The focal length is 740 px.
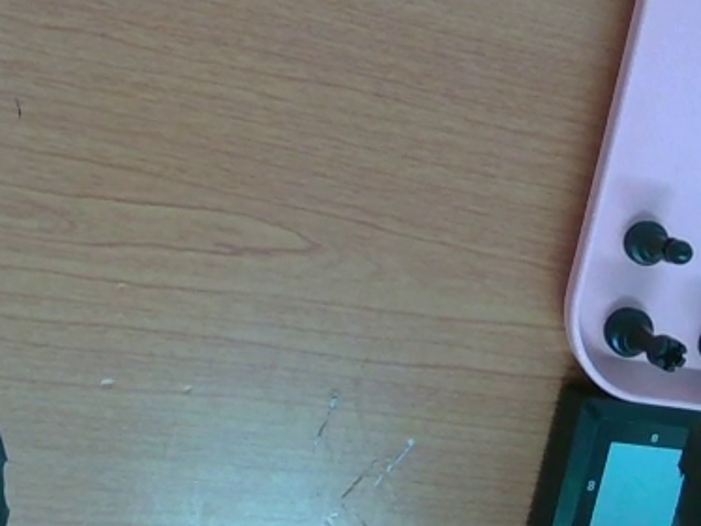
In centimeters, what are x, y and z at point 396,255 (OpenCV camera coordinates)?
(1.5, -0.3, 24.4)

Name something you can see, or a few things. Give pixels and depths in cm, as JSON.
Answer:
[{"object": "pink tray", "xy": [675, 27], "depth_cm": 24.6}]

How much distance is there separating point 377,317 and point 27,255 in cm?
11.2

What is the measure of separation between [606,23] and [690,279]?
0.098m

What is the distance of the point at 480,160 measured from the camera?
0.244 meters

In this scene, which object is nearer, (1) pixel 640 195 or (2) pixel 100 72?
(2) pixel 100 72

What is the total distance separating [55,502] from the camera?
0.236 meters

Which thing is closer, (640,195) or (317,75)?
(317,75)

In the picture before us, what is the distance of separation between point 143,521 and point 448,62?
179mm

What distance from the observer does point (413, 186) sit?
0.241 metres

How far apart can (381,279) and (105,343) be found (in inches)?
3.54

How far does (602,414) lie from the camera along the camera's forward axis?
25.6 centimetres

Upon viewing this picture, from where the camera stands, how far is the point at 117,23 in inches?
8.26

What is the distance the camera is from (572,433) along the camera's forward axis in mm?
259

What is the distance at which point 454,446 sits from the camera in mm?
264

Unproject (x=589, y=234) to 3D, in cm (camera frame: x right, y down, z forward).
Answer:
(7.9, -1.0, 24.4)

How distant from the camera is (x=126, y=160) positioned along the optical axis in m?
0.219

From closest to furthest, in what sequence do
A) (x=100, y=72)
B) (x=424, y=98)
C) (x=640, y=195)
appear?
(x=100, y=72) < (x=424, y=98) < (x=640, y=195)
